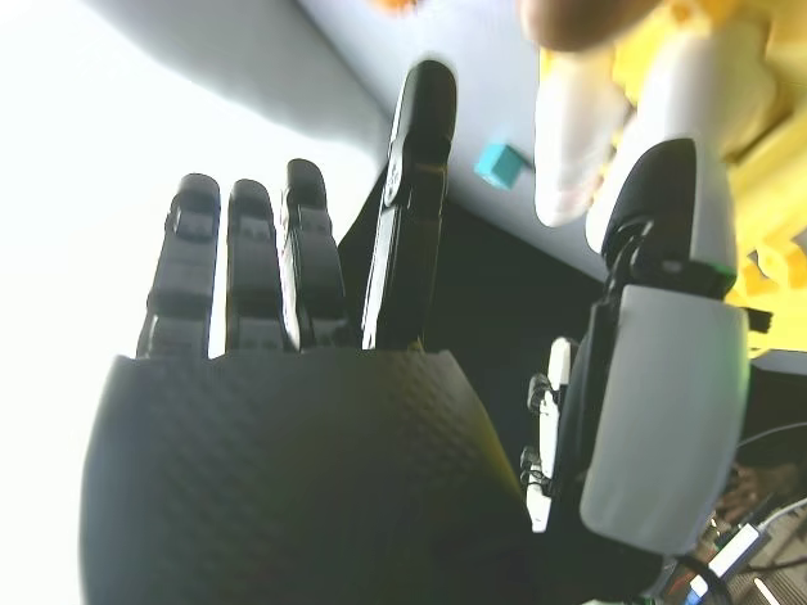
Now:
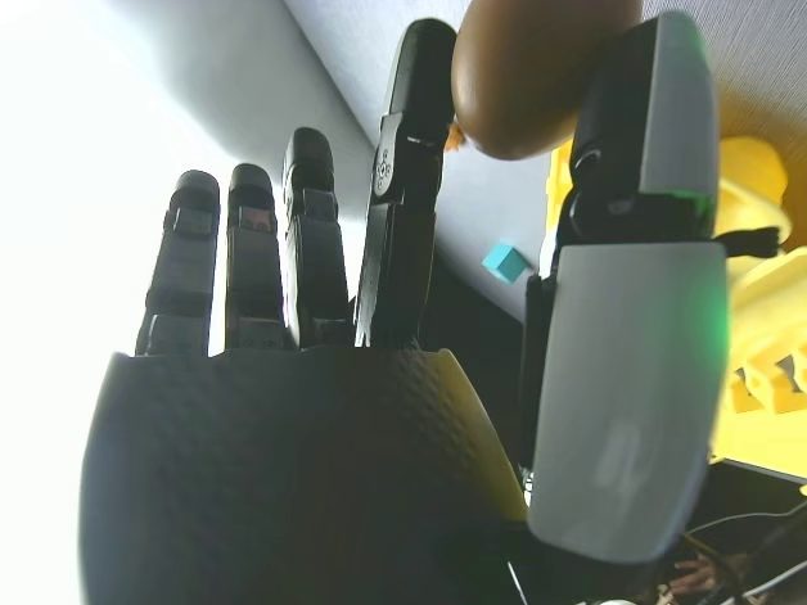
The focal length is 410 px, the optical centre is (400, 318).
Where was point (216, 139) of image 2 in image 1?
[142, 53]
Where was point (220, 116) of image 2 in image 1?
[140, 23]
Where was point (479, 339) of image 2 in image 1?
[489, 268]
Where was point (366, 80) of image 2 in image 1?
out of view
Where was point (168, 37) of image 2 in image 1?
out of view
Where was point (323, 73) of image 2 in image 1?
out of view
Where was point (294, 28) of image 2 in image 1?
out of view
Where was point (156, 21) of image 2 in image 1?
out of view
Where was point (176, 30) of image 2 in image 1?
out of view
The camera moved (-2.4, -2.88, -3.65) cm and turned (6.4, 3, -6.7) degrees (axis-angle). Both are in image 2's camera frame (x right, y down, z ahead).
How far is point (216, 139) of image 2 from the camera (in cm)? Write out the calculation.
Same point in image 1: (142, 53)
Lens distortion: too large to triangulate
Estimated depth ~ 30.7 cm
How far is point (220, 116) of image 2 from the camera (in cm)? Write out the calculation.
Same point in image 1: (140, 23)
Lens distortion: too large to triangulate
Estimated depth ~ 29.7 cm
